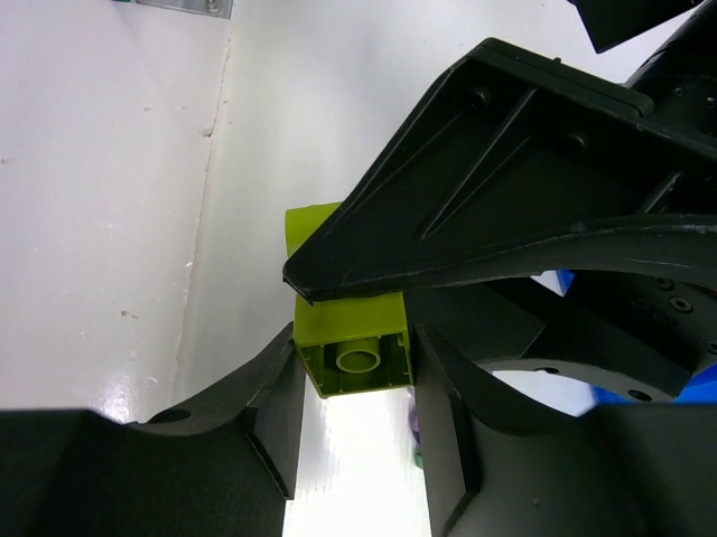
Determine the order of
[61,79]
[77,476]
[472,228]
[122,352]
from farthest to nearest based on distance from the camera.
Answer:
[61,79] > [122,352] > [472,228] > [77,476]

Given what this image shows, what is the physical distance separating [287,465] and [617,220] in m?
0.090

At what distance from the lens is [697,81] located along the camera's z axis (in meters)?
0.130

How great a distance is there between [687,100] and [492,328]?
9.3 centimetres

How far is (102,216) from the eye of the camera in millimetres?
346

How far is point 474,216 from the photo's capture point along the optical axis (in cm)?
11.3

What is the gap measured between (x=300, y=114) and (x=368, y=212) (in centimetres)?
32.1

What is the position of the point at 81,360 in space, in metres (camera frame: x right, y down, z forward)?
(-0.207, 0.063, 0.316)

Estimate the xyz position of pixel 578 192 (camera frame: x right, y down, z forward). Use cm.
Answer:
(5.3, -2.0, 10.9)

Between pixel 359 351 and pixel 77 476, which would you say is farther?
pixel 359 351

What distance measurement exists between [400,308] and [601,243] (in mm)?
54

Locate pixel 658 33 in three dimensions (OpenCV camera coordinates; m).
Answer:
(0.339, -0.281, 0.507)

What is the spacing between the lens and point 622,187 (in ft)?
0.353

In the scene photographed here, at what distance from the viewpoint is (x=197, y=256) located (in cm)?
35.5

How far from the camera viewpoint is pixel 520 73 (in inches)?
4.32

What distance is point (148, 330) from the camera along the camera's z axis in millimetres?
331

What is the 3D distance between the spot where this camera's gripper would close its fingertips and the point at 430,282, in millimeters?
46

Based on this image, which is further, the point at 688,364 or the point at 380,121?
the point at 380,121

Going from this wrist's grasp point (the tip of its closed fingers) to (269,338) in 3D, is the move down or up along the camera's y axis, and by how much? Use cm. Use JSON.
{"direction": "down", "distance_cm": 3.0}

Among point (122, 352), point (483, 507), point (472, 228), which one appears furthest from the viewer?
point (122, 352)

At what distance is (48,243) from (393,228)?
1.086ft

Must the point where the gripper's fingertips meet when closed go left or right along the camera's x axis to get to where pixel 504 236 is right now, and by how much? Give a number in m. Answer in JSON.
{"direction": "right", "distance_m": 0.037}

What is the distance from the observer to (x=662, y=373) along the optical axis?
0.151 m

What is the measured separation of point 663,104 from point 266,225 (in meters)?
0.300

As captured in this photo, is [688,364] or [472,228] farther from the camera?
[688,364]

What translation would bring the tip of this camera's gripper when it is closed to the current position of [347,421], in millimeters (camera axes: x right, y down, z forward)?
(-12, 93, 193)

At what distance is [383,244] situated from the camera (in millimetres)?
115
